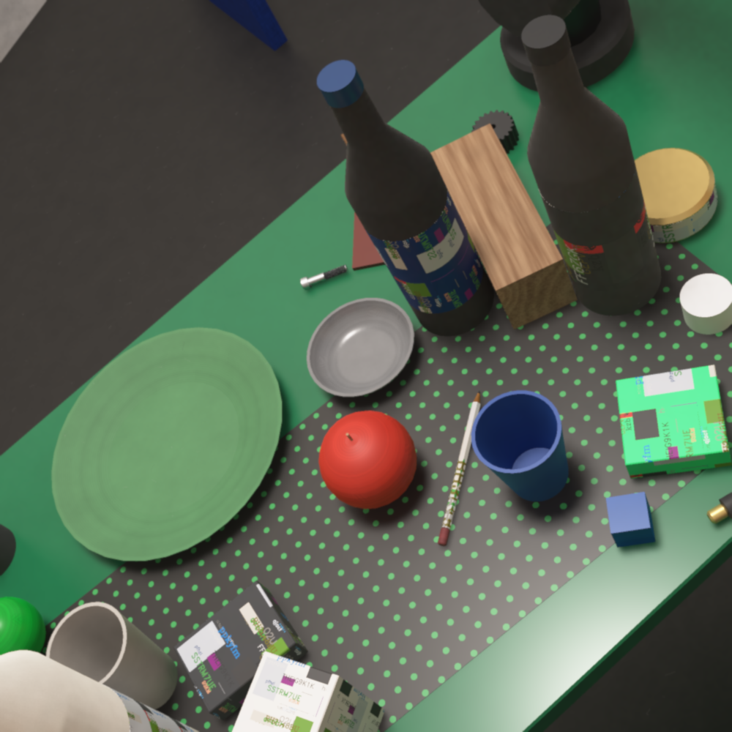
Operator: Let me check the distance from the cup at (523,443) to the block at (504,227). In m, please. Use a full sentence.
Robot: The actual distance between the cup at (523,443) and the block at (504,227) is close to 0.19 meters.
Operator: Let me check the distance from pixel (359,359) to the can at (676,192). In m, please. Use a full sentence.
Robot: The actual distance between pixel (359,359) and the can at (676,192) is close to 0.32 meters.
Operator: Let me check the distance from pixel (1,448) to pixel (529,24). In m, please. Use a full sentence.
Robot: The actual distance between pixel (1,448) and pixel (529,24) is close to 1.91 meters.
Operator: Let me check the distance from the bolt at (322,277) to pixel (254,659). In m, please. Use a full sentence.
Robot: The actual distance between the bolt at (322,277) and pixel (254,659) is close to 0.39 meters.
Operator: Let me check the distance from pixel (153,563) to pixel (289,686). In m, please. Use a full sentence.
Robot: The actual distance between pixel (153,563) and pixel (289,686) is close to 0.26 meters.
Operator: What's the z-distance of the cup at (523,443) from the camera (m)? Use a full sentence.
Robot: The z-distance from the camera to the cup at (523,443) is 0.92 meters.
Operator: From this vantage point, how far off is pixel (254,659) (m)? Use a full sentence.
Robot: From the viewpoint of this photo, pixel (254,659) is 0.90 meters away.
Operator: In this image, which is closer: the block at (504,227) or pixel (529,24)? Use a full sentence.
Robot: Between the block at (504,227) and pixel (529,24), the lens is nearest to pixel (529,24).
